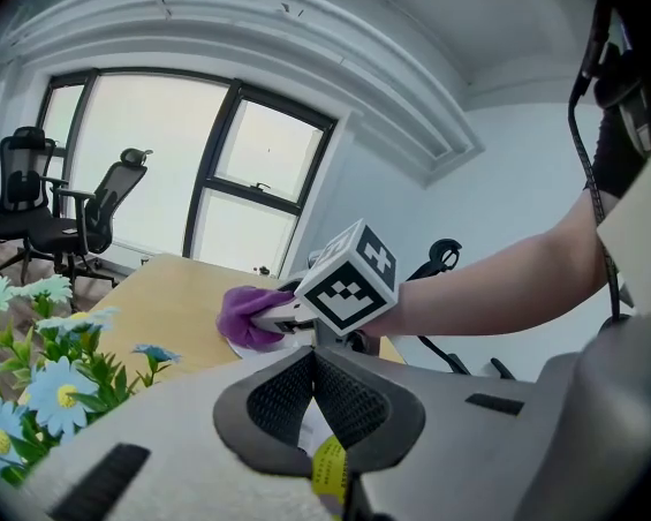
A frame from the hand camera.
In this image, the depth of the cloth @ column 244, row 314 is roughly 21 cm.
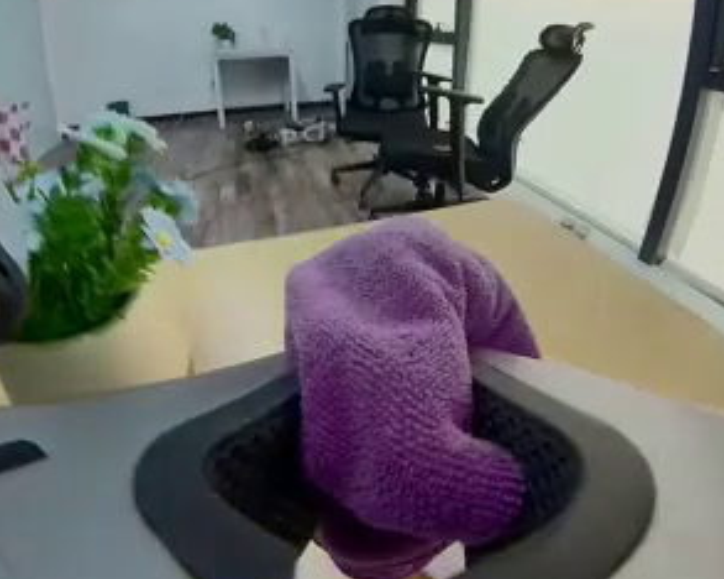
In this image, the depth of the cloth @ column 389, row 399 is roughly 8 cm.
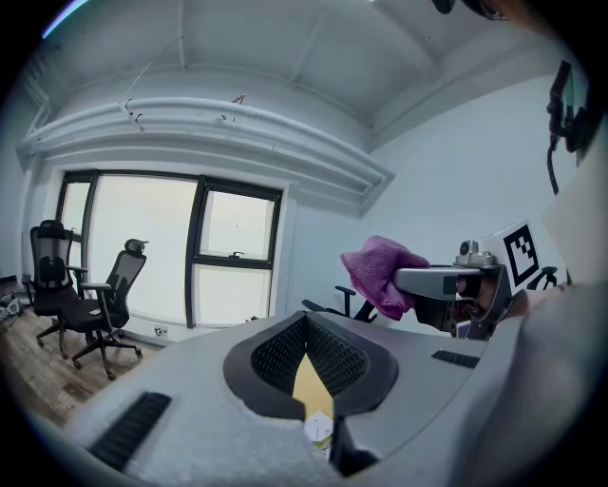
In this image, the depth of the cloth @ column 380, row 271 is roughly 13 cm.
